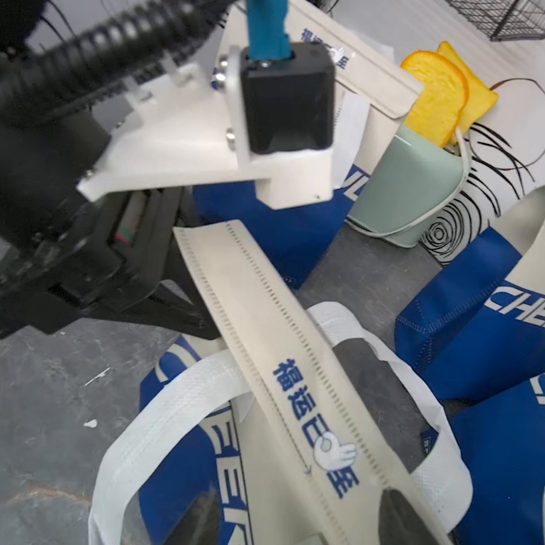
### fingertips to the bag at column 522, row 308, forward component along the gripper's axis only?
24.3 cm

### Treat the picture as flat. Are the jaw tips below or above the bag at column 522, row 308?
below

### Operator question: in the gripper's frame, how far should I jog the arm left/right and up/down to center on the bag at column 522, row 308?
21.3 cm right, 6.7 cm down

